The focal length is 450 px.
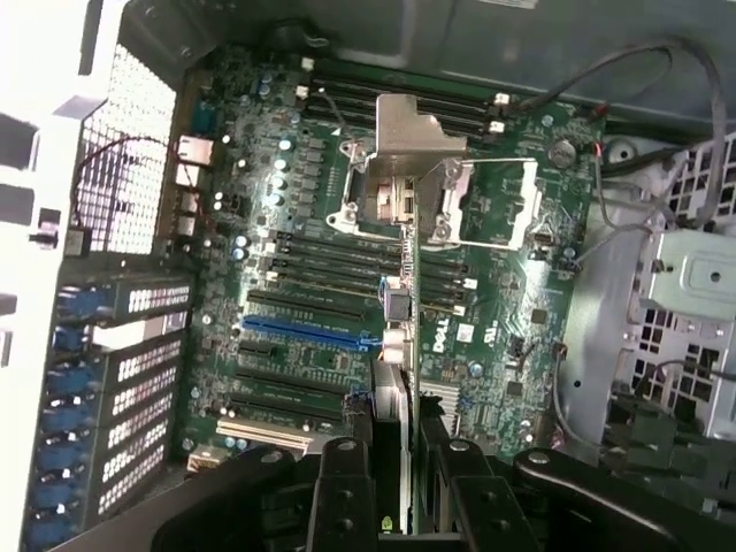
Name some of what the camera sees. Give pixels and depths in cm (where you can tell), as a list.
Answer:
- gpu [393, 304]
- motherboard [300, 304]: 34.3 cm

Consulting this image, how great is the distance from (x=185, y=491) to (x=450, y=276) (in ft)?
0.911

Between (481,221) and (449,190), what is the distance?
35 millimetres

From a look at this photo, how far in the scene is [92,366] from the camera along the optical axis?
0.243 metres

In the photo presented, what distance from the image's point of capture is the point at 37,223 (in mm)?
201

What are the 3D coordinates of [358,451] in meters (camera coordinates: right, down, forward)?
(-0.002, 0.040, 0.107)

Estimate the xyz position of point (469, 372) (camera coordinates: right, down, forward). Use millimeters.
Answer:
(79, 69, 348)

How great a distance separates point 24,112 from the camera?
1.207 ft

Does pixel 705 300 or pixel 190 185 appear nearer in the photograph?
pixel 705 300

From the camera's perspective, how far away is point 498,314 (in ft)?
1.135

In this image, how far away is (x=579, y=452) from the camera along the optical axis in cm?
34.8

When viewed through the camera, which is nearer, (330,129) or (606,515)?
(606,515)

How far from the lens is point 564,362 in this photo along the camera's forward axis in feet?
1.179

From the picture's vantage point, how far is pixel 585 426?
360 millimetres

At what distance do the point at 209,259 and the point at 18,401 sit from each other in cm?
16.8

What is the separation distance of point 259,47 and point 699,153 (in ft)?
1.102

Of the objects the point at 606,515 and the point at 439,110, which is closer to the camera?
the point at 606,515

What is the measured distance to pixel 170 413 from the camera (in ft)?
1.128
